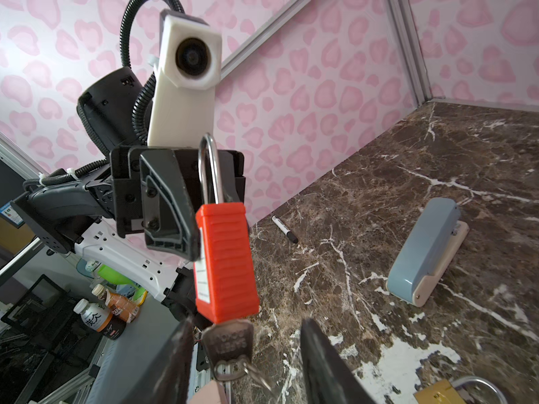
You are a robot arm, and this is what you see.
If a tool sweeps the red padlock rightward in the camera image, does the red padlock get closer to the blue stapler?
Yes.

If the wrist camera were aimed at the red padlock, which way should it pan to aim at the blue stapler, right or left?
Right.

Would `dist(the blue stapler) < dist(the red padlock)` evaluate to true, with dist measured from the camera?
No.

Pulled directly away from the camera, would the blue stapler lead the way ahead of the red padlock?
Yes.

